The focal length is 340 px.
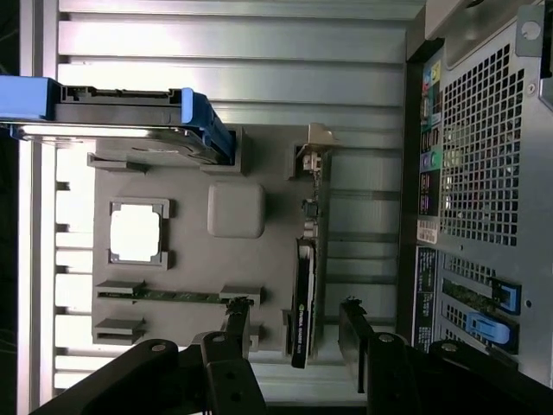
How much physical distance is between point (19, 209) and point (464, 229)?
1.277ft

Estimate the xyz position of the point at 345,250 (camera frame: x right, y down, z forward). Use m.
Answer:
(0.065, 0.036, 0.320)

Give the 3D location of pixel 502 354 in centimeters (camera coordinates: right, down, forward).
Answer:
(12.3, 7.7, 18.3)

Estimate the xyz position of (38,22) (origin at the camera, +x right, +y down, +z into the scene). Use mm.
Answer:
(-225, -180, 320)

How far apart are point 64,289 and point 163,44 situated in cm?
25.3

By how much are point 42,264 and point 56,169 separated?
92 mm

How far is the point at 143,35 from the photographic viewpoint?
318 millimetres

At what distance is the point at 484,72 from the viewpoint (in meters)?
0.208

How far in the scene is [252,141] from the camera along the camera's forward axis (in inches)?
12.37

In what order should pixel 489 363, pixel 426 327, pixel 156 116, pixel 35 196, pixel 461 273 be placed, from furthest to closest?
pixel 35 196, pixel 426 327, pixel 461 273, pixel 156 116, pixel 489 363

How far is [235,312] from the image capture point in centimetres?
13.6

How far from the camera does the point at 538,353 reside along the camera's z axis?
0.520 ft

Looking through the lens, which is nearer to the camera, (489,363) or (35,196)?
(489,363)

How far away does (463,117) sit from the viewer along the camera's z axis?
0.767 feet

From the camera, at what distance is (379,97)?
314mm

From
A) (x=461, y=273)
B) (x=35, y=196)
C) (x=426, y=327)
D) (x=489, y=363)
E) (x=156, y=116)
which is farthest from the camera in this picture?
(x=35, y=196)

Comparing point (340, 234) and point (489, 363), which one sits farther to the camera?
point (340, 234)

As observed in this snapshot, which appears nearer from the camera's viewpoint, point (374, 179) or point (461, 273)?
point (461, 273)

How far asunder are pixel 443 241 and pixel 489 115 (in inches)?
3.75

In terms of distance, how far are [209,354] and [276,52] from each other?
29.1 cm

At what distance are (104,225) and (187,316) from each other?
0.115 metres

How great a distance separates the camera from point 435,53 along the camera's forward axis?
27.4 cm

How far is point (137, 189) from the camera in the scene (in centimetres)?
31.4
